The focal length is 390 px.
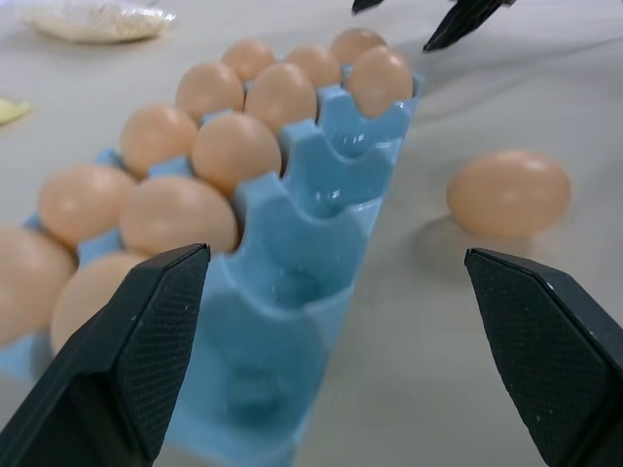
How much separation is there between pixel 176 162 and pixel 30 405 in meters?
0.14

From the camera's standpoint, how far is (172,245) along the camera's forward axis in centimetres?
13.6

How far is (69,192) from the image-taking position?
14.6cm

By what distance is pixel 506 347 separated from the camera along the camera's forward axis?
0.08 m

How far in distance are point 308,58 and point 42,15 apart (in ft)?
1.26

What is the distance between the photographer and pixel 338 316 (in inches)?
4.74

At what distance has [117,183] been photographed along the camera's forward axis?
0.15 metres

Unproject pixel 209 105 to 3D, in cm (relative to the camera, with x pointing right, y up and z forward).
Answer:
(-5.6, 7.1, 21.0)

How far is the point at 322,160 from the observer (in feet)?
0.61

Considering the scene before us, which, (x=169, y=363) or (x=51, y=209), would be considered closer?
(x=169, y=363)

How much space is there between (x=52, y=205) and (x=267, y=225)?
82 mm

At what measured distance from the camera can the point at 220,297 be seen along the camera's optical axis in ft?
0.42

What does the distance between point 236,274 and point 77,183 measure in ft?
0.24

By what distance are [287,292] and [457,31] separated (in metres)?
0.22

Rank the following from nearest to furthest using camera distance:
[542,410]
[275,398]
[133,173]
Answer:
[542,410], [275,398], [133,173]

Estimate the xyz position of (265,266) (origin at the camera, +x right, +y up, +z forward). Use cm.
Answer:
(-1.8, -1.2, 15.4)

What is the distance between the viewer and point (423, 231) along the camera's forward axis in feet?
0.65

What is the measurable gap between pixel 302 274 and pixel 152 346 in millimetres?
96

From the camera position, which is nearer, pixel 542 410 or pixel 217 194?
pixel 542 410

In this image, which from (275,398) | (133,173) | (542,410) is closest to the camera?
(542,410)

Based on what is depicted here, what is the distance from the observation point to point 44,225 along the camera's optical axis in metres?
0.15

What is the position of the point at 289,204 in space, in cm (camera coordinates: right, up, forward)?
(-0.9, 1.2, 15.5)
